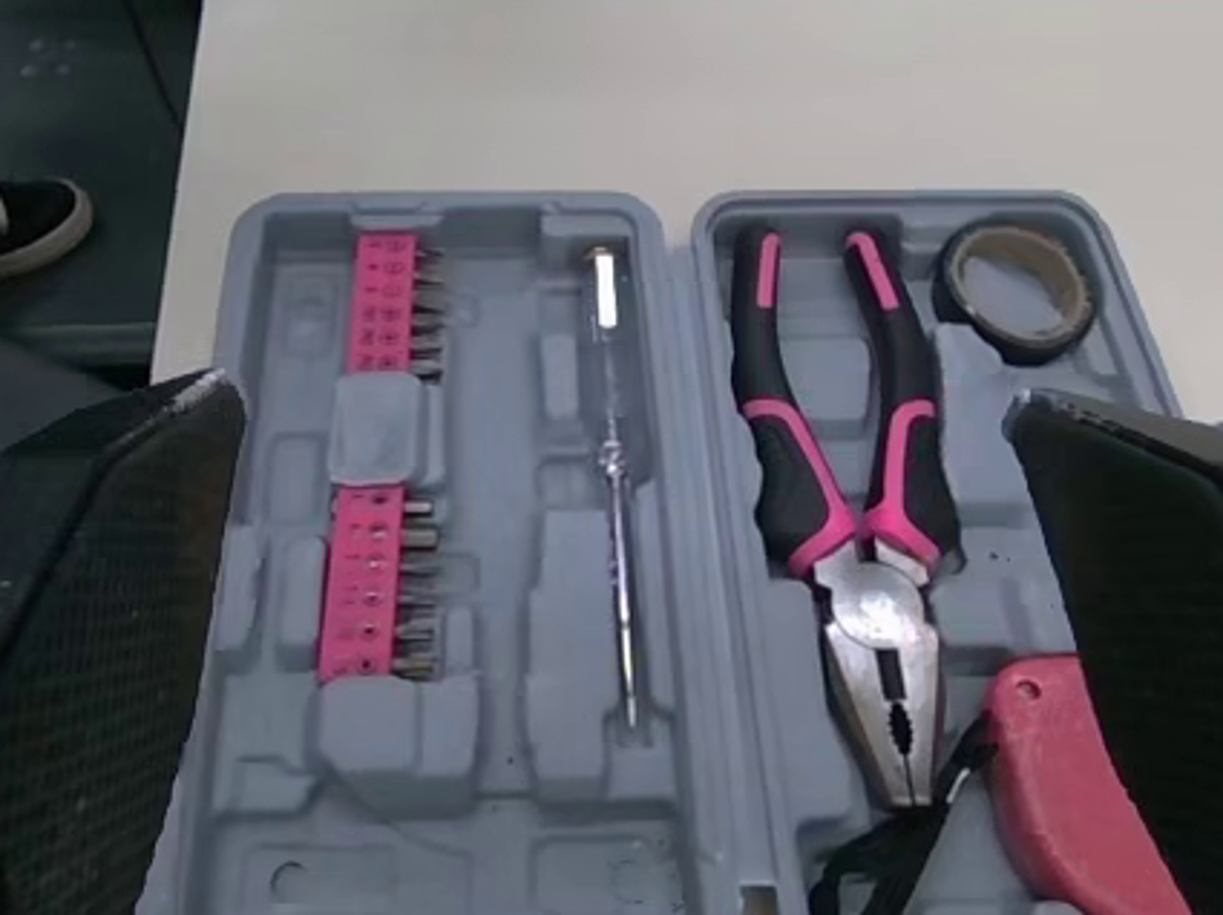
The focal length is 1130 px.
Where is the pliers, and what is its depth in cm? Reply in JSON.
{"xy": [870, 559], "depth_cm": 26.6}
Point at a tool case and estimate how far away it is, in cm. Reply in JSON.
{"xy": [453, 838], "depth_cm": 23.6}
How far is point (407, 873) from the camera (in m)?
0.233
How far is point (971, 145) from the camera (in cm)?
35.6
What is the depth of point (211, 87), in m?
0.368
